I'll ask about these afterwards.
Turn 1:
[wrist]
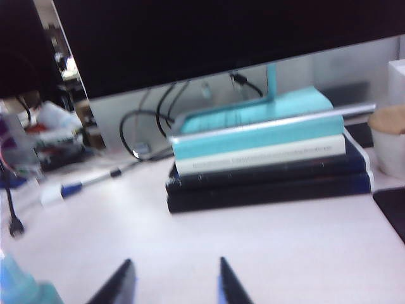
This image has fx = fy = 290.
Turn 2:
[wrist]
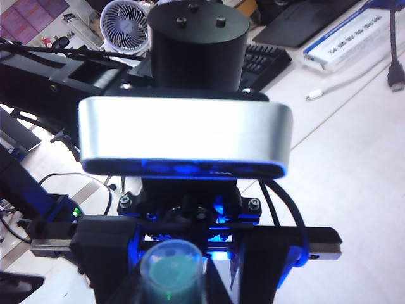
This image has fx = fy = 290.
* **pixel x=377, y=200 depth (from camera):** 29.6cm
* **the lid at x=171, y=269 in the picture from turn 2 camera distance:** 8.5cm
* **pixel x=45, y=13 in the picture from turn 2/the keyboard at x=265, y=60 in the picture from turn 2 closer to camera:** The keyboard at x=265, y=60 in the picture from turn 2
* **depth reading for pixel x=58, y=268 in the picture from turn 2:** 53.3cm
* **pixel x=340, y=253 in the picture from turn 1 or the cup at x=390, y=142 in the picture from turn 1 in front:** Pixel x=340, y=253 in the picture from turn 1
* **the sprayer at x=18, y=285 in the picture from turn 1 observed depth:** 23.5cm
